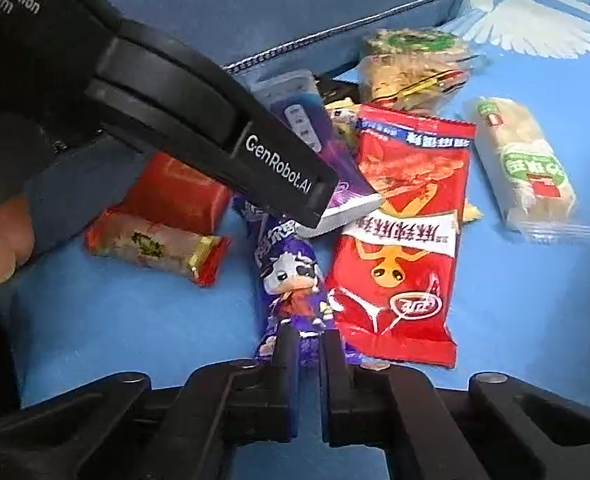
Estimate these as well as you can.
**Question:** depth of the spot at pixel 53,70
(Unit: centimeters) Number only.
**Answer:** 9.7

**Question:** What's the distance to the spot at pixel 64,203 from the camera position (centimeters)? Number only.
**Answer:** 23.0

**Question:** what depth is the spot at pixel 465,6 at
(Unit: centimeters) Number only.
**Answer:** 54.7

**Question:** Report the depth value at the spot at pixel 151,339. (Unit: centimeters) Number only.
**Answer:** 20.5

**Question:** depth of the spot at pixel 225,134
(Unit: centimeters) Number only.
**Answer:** 12.3

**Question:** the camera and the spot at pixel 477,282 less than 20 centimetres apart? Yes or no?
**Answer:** no

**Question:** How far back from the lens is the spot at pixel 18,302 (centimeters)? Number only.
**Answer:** 21.3

